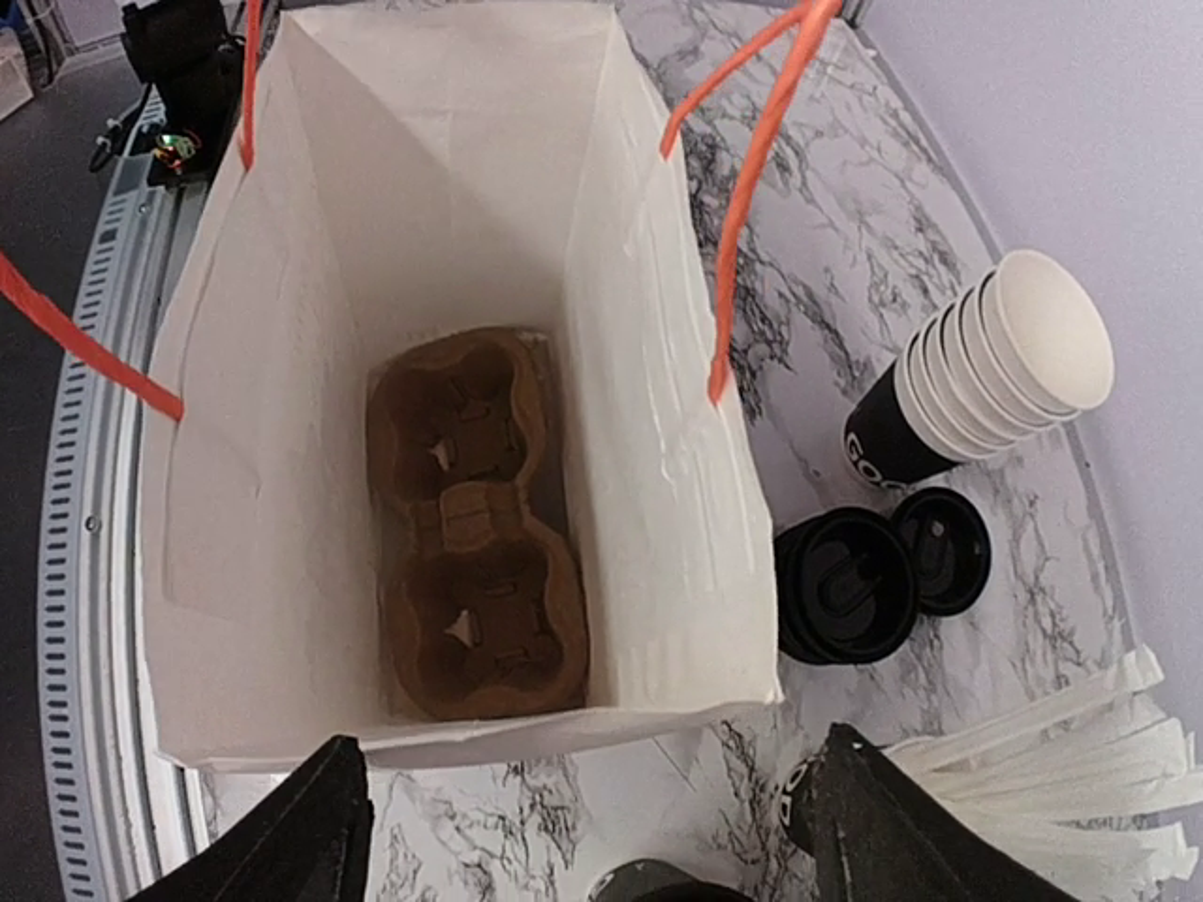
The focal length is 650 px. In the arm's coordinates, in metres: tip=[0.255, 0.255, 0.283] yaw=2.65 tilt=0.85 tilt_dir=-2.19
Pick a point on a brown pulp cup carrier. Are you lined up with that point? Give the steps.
Brown pulp cup carrier: pixel (485, 630)
Going straight down, the gripper lands at: (521, 719)
Gap right in the picture ≈ -0.021 m
Gap up in the picture ≈ 0.051 m
Picture right, in the arm's axes = (cos(yaw), sin(yaw)) = (cos(2.65), sin(2.65)) = (-0.882, 0.472)
Picture up, in the arm's axes = (-sin(yaw), cos(yaw)) = (-0.472, -0.882)
Move = gap right × picture right + gap up × picture up = -0.021 × (-0.882, 0.472) + 0.051 × (-0.472, -0.882) = (-0.006, -0.055) m
Target = tip + move = (0.255, 0.255) + (-0.006, -0.055) = (0.249, 0.200) m
Distance to move = √((-0.006)² + (-0.055)²) = 0.055 m
Lined up (within 0.02 m)? 0.055 ≥ 0.02, so no
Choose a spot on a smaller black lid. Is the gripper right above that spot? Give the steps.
Smaller black lid: pixel (942, 527)
Going straight down, the gripper lands at: (521, 719)
Gap right in the picture ≈ 0.299 m
Gap up in the picture ≈ 0.116 m
Picture right, in the arm's axes = (cos(yaw), sin(yaw)) = (cos(2.65), sin(2.65)) = (-0.882, 0.472)
Picture up, in the arm's axes = (-sin(yaw), cos(yaw)) = (-0.472, -0.882)
Move = gap right × picture right + gap up × picture up = 0.299 × (-0.882, 0.472) + 0.116 × (-0.472, -0.882) = (-0.318, 0.039) m
Target = tip + move = (0.255, 0.255) + (-0.318, 0.039) = (-0.063, 0.294) m
Distance to move = √((-0.318)² + 0.039²) = 0.320 m
Lined up (within 0.02 m)? 0.320 ≥ 0.02, so no
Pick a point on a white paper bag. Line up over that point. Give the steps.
White paper bag: pixel (461, 173)
Going straight down, the gripper lands at: (521, 719)
Gap right in the picture ≈ -0.038 m
Gap up in the picture ≈ 0.207 m
Picture right, in the arm's axes = (cos(yaw), sin(yaw)) = (cos(2.65), sin(2.65)) = (-0.882, 0.472)
Picture up, in the arm's axes = (-sin(yaw), cos(yaw)) = (-0.472, -0.882)
Move = gap right × picture right + gap up × picture up = -0.038 × (-0.882, 0.472) + 0.207 × (-0.472, -0.882) = (-0.064, -0.201) m
Target = tip + move = (0.255, 0.255) + (-0.064, -0.201) = (0.191, 0.054) m
Distance to move = √((-0.064)² + (-0.201)²) = 0.211 m
Lined up to begin with (within 0.02 m)? 0.211 ≥ 0.02, so no
